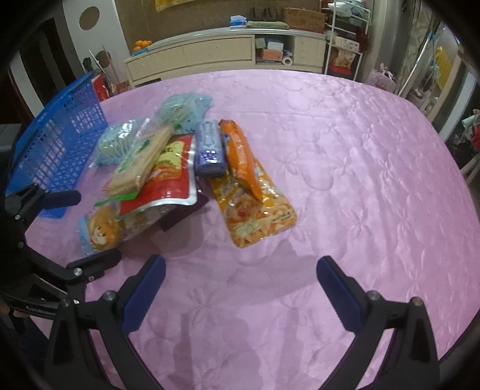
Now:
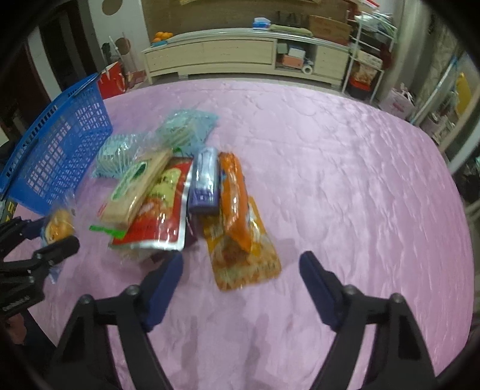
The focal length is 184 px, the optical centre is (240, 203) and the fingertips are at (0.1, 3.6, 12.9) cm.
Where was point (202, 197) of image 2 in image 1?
[208, 157]
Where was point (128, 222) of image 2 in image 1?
[138, 185]
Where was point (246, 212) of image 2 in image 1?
[254, 165]
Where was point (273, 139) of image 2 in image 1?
[267, 111]
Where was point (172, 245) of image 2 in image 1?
[184, 201]
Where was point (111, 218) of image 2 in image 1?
[119, 187]
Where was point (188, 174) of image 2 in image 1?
[191, 144]
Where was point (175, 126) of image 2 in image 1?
[174, 105]
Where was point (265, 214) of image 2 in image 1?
[271, 169]
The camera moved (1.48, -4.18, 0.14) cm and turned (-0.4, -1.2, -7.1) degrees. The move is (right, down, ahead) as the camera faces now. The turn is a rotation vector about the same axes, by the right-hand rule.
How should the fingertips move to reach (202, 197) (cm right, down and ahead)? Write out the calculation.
In image 1: (208, 157)
Lens distortion: small
With the camera's turn undone = (208, 157) rotated by (0.4, 1.2, 7.1) degrees = (218, 152)
Parallax in y = 152 - 197 = -45 px
Pixels from centre = 152 - 203 = -51 px
Depth = (focal length * move down - pixels from centre * move ahead) / parallax = (184 * (-4.18) - (-51) * 0.14) / (-45) = (-769.12 - (-7.14)) / (-45) = -761.98 / (-45) = 16.9 cm
Right of the camera = (x - centre x) * depth / focal length = (202 - 240) * 16.9 / 184 = -3.5 cm
Down from the camera = (y - centre y) * depth / focal length = (197 - 203) * 16.9 / 184 = -0.6 cm
Offset = (right, down, depth) - fingertips = (-3.5, -0.6, 16.9) - (0.1, 3.6, 12.9) = (-3.6, -4.2, 4.0) cm
Is that point where the fingertips would close? no
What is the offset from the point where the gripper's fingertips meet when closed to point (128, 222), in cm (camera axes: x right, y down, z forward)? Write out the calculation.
In image 1: (138, 185)
Lens distortion: too large to triangulate
Depth by eye: about 13.6 cm
Right of the camera: about -9.6 cm
Down from the camera: about 1.6 cm
Offset = (right, down, depth) - fingertips = (-9.6, 1.6, 13.6) - (0.1, 3.6, 12.9) = (-9.7, -2.0, 0.7) cm
Is that point where the fingertips would close? no
